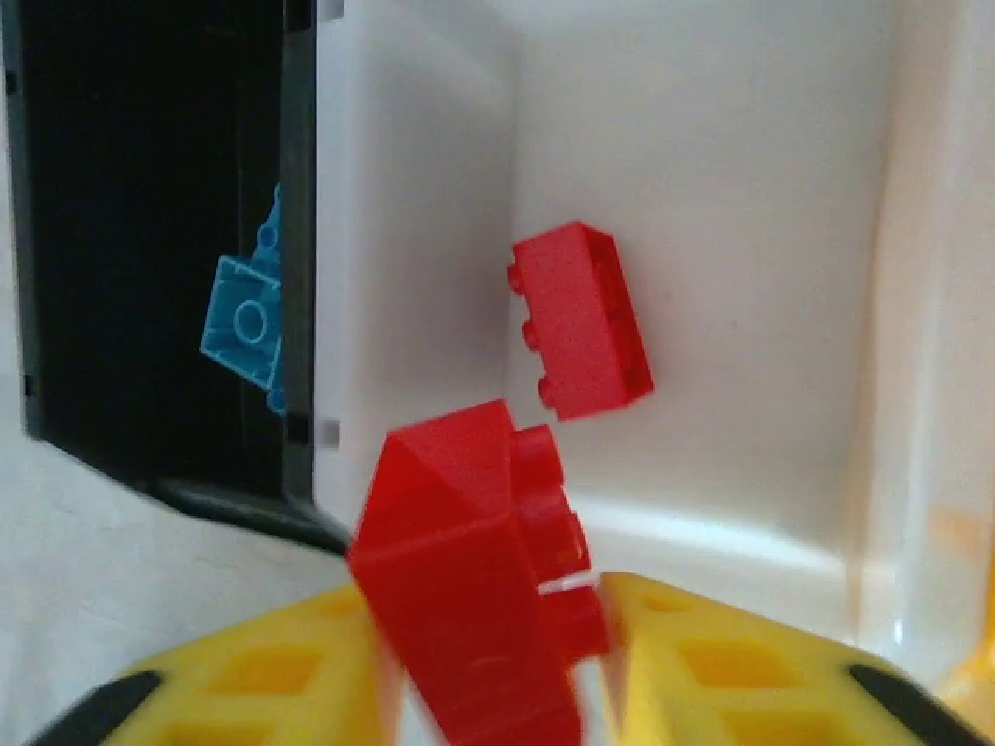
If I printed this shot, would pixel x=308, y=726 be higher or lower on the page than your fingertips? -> Lower
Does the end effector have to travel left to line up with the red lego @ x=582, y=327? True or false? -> False
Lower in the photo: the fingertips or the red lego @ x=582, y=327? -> The fingertips
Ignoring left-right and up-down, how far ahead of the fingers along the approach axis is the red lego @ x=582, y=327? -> About 0.076 m
